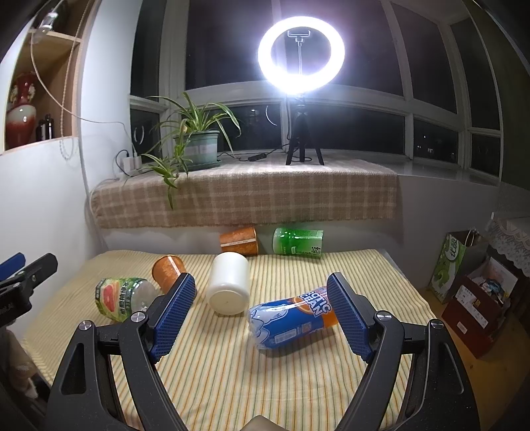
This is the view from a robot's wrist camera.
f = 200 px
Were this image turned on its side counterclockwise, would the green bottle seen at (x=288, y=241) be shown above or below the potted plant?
above
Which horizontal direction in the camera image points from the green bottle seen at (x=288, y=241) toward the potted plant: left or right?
left
